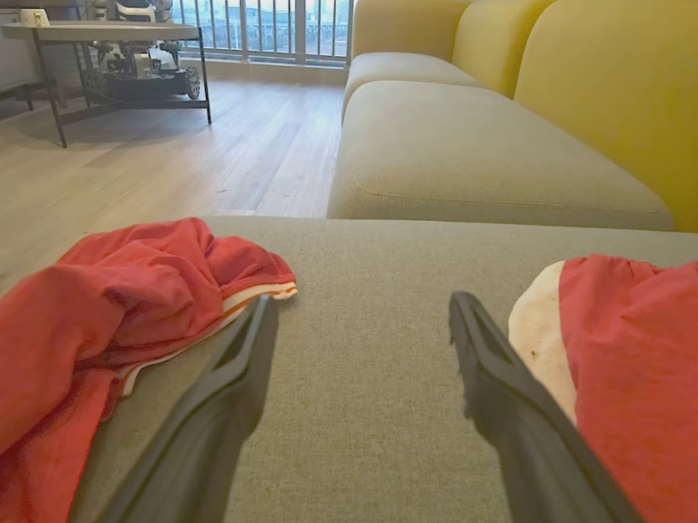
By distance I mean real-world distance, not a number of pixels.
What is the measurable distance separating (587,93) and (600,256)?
0.954 metres

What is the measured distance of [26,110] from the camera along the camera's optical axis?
93.18 inches

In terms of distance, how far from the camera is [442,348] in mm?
292

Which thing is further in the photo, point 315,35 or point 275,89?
point 315,35

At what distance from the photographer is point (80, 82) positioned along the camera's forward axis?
2.402m

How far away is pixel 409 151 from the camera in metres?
0.780

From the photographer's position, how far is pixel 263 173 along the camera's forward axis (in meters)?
1.724

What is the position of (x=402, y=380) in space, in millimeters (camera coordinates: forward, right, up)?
(268, 33, -74)

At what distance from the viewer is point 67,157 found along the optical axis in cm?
177.0

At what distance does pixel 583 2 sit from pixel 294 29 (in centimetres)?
298.8

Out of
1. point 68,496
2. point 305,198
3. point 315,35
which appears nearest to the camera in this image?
point 68,496

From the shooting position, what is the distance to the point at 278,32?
3.726 m

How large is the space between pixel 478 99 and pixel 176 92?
2133mm

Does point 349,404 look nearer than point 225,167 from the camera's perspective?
Yes

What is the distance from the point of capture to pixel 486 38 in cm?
195.1

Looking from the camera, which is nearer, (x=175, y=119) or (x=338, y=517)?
(x=338, y=517)

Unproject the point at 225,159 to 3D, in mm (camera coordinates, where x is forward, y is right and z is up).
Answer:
(1851, -516, 432)

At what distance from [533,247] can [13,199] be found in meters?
1.613

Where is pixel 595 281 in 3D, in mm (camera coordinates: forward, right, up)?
(303, 175, -14)

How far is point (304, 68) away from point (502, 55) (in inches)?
95.37

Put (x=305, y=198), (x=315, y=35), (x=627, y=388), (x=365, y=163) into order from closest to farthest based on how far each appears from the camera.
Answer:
1. (x=627, y=388)
2. (x=365, y=163)
3. (x=305, y=198)
4. (x=315, y=35)

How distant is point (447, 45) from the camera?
2638mm

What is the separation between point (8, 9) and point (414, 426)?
3.106m
